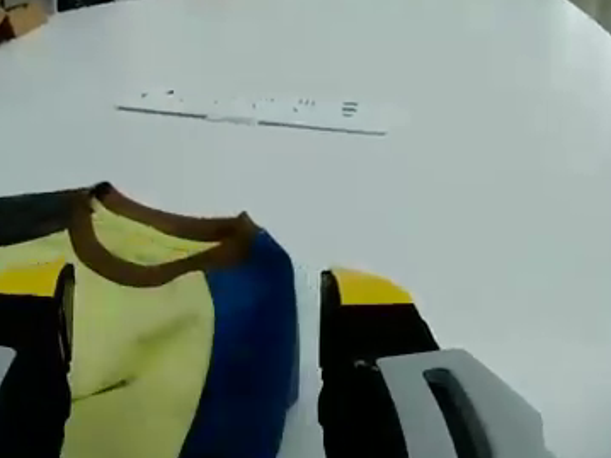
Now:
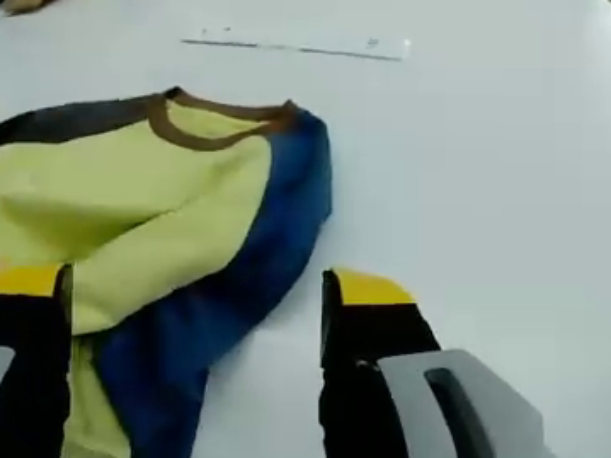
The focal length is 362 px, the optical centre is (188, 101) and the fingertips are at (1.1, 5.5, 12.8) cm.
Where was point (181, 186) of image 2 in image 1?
[109, 345]
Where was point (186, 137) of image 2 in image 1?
[114, 261]
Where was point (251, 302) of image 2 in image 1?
out of view
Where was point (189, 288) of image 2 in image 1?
out of view
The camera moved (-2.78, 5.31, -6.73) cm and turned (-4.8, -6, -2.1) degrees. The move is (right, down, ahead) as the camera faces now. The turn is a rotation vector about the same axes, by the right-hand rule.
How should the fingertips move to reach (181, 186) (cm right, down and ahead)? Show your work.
Same point in image 1: (109, 345)
Lens distortion: too large to triangulate
Depth by eye ≈ 22.0 cm
Right of the camera = (x - centre x) * depth / focal length = (181 - 188) * 22.0 / 362 = -0.4 cm
Down from the camera = (y - centre y) * depth / focal length = (186 - 101) * 22.0 / 362 = 5.2 cm
From the fingertips = (right, down, depth) - fingertips = (-0.4, 5.2, 22.0) - (1.1, 5.5, 12.8) = (-1.5, -0.3, 9.2) cm
Between the fingers? no
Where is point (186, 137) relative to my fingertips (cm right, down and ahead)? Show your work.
Same point in image 1: (114, 261)
Lens distortion: too large to triangulate
Depth by eye ≈ 28.9 cm
Right of the camera = (x - centre x) * depth / focal length = (186 - 188) * 28.9 / 362 = -0.2 cm
Down from the camera = (y - centre y) * depth / focal length = (137 - 101) * 28.9 / 362 = 2.9 cm
From the fingertips = (right, down, depth) - fingertips = (-0.2, 2.9, 28.9) - (1.1, 5.5, 12.8) = (-1.3, -2.6, 16.1) cm
Between the fingers? no
